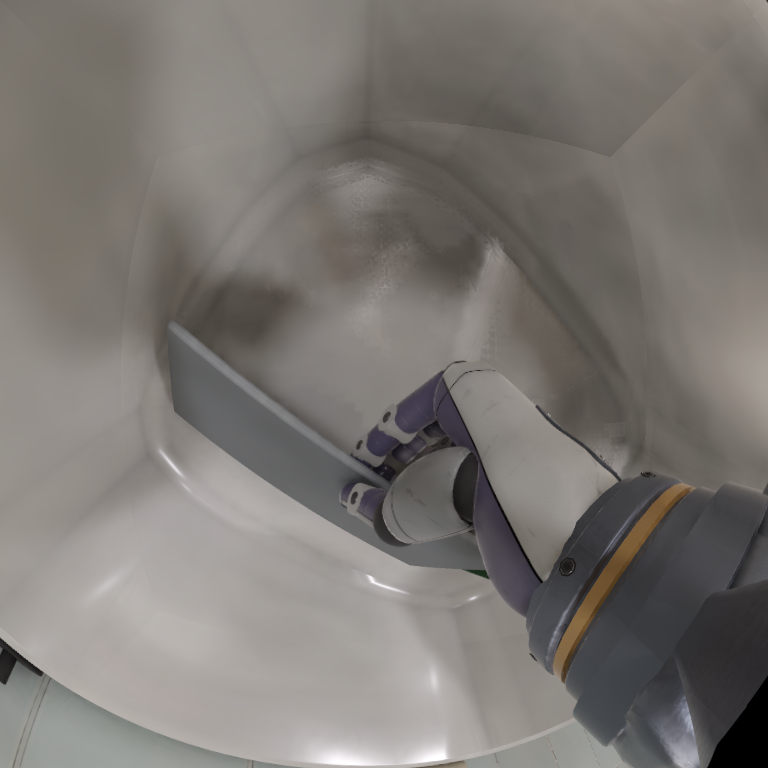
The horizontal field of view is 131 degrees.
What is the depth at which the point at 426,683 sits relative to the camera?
274 mm

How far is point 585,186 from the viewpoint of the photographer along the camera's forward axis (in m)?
0.12

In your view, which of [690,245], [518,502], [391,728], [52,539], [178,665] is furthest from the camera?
[391,728]

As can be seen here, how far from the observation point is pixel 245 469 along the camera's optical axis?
0.939 ft

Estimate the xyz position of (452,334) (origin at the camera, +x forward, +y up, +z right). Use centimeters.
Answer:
(25.9, 3.9, 5.4)

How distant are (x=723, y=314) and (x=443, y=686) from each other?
43.7 cm

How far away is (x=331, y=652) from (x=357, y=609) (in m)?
0.07

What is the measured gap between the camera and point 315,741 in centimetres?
16.2

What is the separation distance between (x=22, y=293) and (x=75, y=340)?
5.5 cm

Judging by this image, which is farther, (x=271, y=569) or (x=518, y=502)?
(x=271, y=569)

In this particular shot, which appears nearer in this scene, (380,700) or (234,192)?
(234,192)

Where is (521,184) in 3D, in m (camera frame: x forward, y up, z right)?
(0.162, 0.117, 0.081)

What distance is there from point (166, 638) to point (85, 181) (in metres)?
0.29

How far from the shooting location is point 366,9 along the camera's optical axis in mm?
70

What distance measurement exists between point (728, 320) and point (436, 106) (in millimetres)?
188

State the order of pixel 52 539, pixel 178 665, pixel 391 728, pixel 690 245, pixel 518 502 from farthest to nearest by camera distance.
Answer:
pixel 391 728 → pixel 178 665 → pixel 52 539 → pixel 690 245 → pixel 518 502

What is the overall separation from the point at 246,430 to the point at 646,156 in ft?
0.81

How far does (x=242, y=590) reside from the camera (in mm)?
248

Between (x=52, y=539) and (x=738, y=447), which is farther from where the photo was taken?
(x=738, y=447)

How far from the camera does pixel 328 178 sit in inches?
8.14

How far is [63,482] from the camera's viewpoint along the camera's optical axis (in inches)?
5.86

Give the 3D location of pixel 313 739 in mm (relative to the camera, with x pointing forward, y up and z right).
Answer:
(162, -299, -59)

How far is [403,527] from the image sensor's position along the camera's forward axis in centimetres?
11.0
